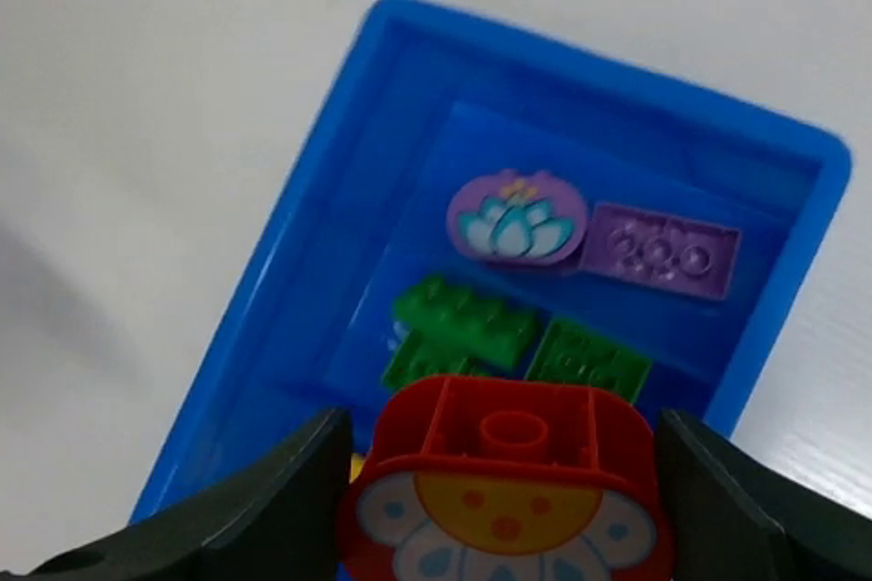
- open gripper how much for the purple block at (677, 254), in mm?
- about 32 millimeters
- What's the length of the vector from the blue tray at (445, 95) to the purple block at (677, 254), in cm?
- about 14.0 centimeters
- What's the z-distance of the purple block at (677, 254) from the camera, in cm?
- about 31.3 centimeters
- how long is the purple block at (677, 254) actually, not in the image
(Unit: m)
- about 0.064 meters
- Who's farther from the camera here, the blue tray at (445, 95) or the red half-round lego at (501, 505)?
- the blue tray
